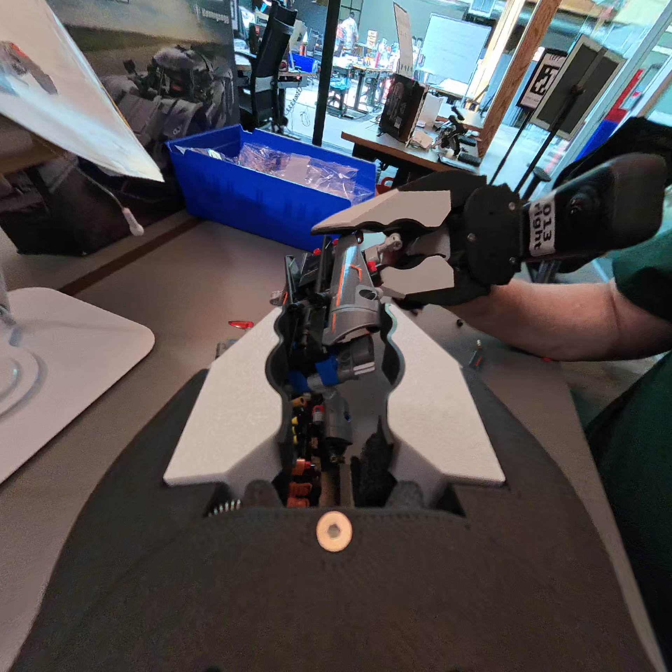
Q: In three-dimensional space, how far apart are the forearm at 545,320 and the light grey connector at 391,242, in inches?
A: 10.5 inches
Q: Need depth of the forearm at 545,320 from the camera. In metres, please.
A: 0.343 metres
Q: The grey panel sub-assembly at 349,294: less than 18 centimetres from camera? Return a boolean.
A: True
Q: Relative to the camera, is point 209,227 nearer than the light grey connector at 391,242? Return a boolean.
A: False
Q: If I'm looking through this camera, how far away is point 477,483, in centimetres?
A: 6.1 centimetres
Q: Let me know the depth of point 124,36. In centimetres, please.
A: 31.9 centimetres
